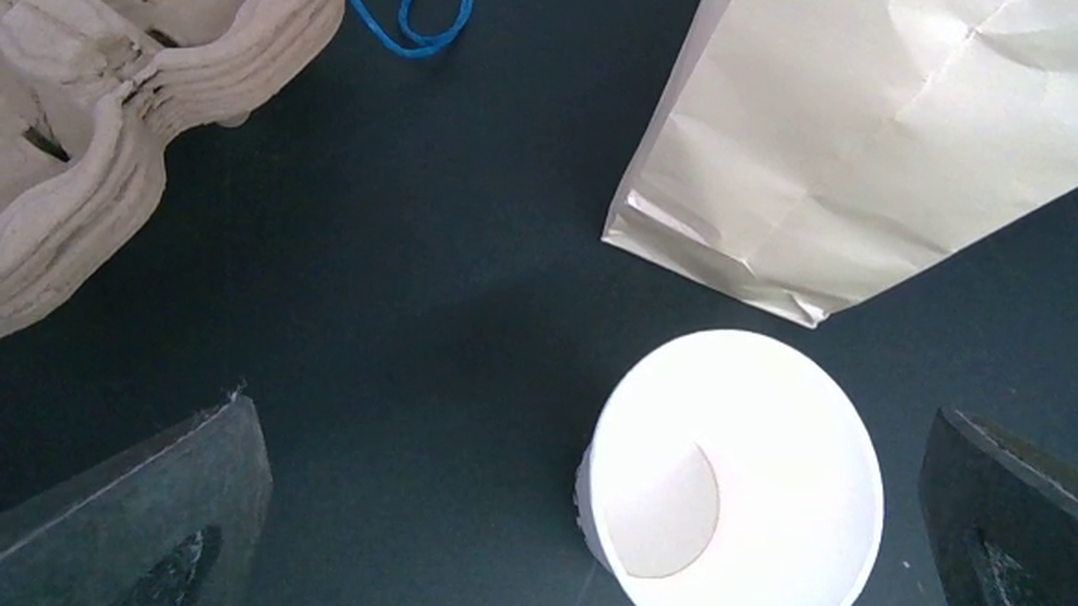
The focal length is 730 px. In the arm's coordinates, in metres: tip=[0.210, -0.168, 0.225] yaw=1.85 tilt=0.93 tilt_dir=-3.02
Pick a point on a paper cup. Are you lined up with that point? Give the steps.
Paper cup: pixel (730, 494)
Spot straight below the gripper: (486, 523)
Gap right in the picture ≈ 0.099 m
Gap up in the picture ≈ 0.012 m
Picture right, in the arm's axes = (cos(yaw), sin(yaw)) = (cos(1.85), sin(1.85)) = (-0.276, 0.961)
Picture up, in the arm's axes = (-sin(yaw), cos(yaw)) = (-0.961, -0.276)
Move = gap right × picture right + gap up × picture up = 0.099 × (-0.276, 0.961) + 0.012 × (-0.961, -0.276) = (-0.039, 0.092) m
New position = tip + move = (0.210, -0.168) + (-0.039, 0.092) = (0.171, -0.076) m
Distance to move = √((-0.039)² + 0.092²) = 0.100 m
Lined up (within 0.02 m)? 0.100 ≥ 0.02, so no
